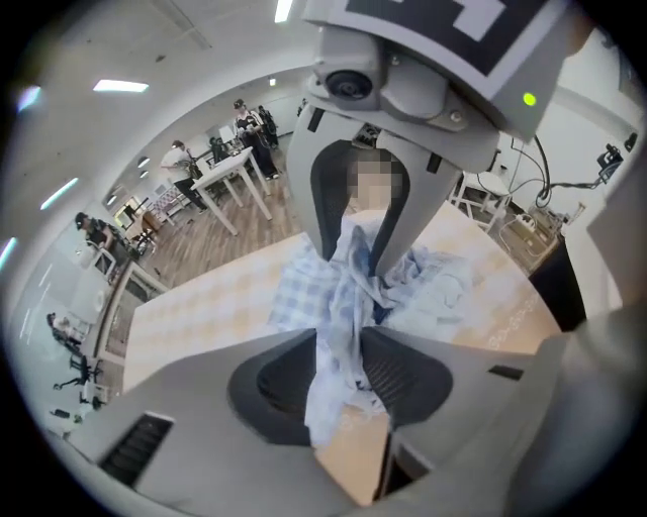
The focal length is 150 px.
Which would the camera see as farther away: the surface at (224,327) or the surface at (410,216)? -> the surface at (224,327)
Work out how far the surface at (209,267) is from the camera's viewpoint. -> 1350 mm
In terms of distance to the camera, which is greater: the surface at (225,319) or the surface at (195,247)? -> the surface at (195,247)
